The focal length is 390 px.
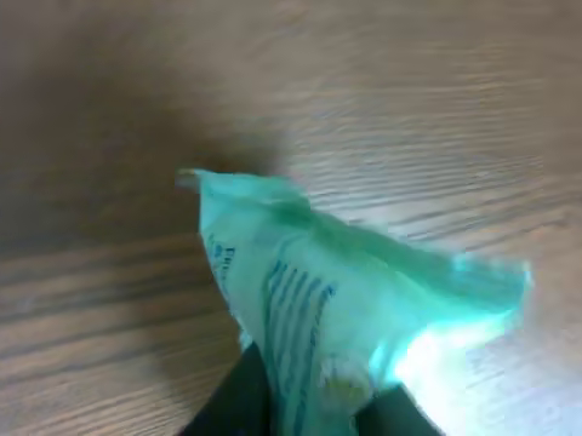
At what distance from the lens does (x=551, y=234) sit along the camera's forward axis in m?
0.18

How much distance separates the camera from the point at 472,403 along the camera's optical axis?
0.19 metres

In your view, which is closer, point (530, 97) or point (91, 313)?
point (91, 313)

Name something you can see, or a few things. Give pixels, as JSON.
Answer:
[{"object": "packet", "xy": [335, 285]}]

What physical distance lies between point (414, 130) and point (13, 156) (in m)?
0.12

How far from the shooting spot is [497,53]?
14.6 centimetres

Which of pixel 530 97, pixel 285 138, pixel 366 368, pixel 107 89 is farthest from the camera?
pixel 530 97

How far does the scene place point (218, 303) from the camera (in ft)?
0.41

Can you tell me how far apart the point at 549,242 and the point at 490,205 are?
5.0cm

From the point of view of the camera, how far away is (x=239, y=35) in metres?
0.11

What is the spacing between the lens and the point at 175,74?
106mm

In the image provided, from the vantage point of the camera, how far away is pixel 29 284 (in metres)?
0.10

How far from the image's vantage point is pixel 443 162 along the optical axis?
148 millimetres

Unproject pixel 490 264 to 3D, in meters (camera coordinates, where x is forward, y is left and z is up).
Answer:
(0.172, -0.089, -0.021)

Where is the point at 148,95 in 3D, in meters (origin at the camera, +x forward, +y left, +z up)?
(0.104, 0.037, 0.032)

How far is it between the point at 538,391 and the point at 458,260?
0.371 ft

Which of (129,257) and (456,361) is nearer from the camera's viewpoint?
(129,257)

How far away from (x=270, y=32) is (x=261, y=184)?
0.144ft
